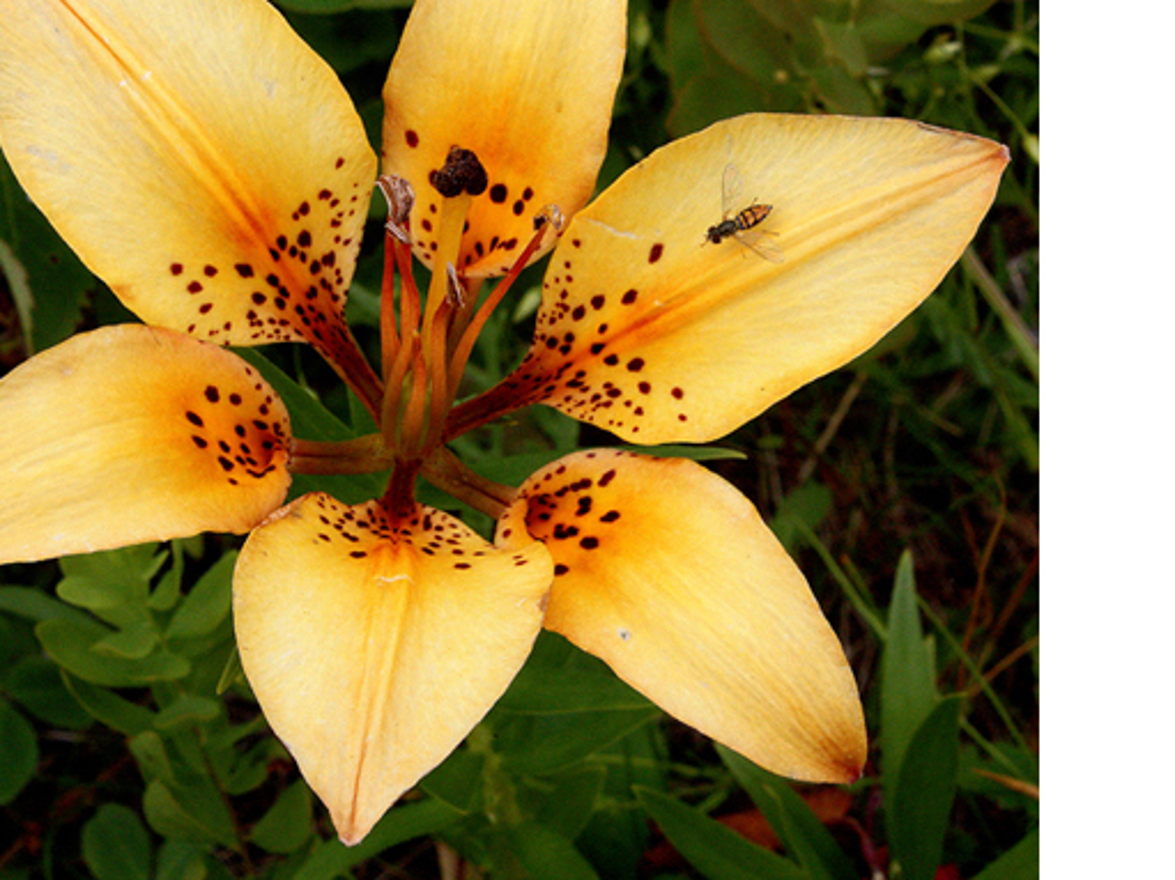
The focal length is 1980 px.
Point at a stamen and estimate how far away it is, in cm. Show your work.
Pixel: (497, 297)
Edges: (447, 410), (555, 207)
Size in the image = √((555 − 447)² + (410 − 207)²) = 230 px
Physical size ≈ 2.0 cm
Depth = focal length × physical size / size in the image = 1980 × 2.0 / 230 = 17.2 cm
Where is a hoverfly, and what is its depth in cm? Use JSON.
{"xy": [741, 219], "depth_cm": 16.1}
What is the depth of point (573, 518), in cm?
16.3
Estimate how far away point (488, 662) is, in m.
0.146
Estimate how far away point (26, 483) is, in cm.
14.9
